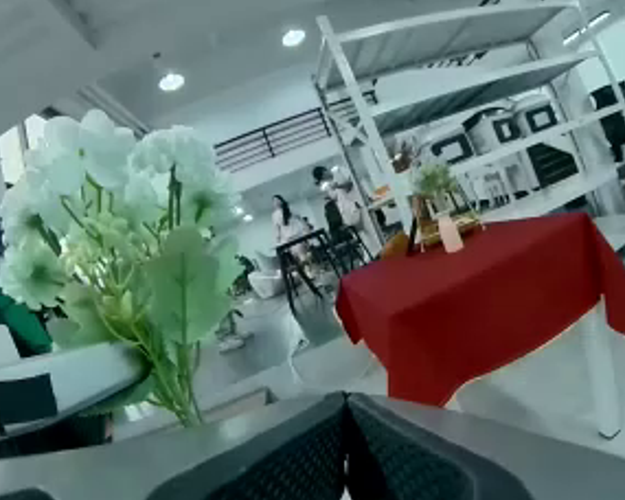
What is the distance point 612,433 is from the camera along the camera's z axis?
0.767 meters

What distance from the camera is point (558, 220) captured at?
0.766 metres

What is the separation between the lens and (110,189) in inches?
6.38

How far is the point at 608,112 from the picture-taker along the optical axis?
162.0 centimetres

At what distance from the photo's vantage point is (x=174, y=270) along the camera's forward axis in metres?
0.172

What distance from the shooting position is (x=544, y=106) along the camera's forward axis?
1717 mm

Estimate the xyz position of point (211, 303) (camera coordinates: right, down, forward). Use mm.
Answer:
(-57, 30, 185)

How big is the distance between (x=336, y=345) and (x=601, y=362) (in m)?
1.538

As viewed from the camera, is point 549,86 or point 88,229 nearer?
point 88,229

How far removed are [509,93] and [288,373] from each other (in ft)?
8.380

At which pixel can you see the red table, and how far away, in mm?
[494, 299], 694 mm

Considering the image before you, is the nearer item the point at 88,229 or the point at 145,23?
the point at 88,229

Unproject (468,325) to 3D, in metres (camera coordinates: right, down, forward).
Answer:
(0.349, 0.175, 0.690)

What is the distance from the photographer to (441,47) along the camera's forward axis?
6.394ft

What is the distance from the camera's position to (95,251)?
6.45 inches

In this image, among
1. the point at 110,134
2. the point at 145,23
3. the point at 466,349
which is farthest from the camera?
the point at 145,23

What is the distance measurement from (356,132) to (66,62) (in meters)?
2.055

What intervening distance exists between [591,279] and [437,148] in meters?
1.156
